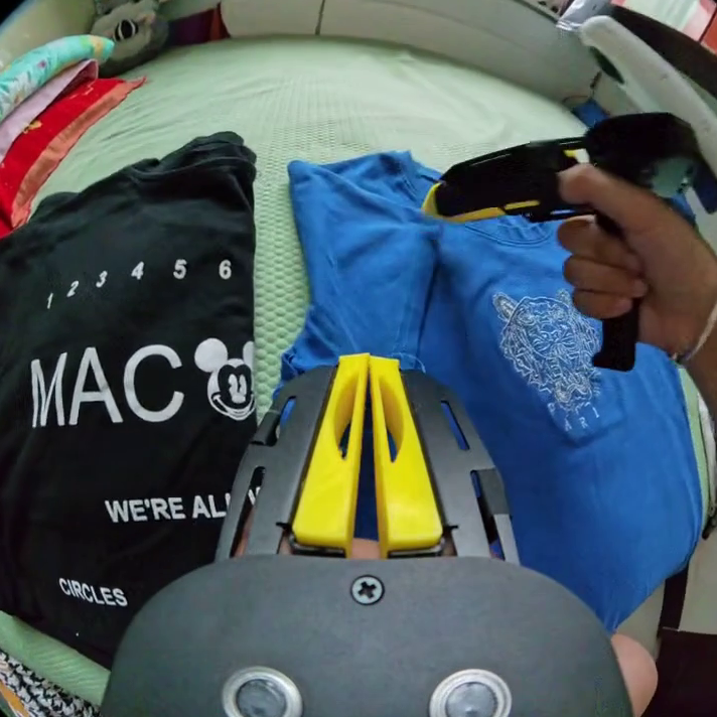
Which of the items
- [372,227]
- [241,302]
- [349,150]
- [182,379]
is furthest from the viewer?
[349,150]

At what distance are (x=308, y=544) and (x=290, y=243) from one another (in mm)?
225

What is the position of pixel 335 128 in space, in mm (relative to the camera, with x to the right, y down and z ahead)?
(-35, -319, 319)

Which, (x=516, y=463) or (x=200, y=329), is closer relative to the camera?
(x=200, y=329)

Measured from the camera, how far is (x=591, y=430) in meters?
0.213

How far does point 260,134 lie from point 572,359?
1.508 ft

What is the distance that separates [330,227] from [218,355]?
0.138 m

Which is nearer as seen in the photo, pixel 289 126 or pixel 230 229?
pixel 230 229

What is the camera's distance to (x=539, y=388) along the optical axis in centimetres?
21.9

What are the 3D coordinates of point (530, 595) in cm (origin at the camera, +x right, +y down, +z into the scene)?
(3.5, 4.9, 3.8)

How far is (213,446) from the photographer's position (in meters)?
0.146

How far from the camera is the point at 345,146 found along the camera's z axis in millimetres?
304

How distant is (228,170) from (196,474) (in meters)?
0.213

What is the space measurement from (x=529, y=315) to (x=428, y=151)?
27.0cm

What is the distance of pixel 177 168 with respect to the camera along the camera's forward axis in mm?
176

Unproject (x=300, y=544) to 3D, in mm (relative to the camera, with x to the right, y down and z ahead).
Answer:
(-15, 45, 60)

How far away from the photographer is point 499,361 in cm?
22.1

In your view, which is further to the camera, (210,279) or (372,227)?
(372,227)

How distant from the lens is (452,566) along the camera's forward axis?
47 mm

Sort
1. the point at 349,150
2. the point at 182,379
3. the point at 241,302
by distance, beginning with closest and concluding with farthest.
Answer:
the point at 182,379, the point at 241,302, the point at 349,150

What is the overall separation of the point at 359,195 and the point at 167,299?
189mm

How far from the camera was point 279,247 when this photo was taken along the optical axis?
0.737 feet

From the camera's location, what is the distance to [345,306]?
0.205 m
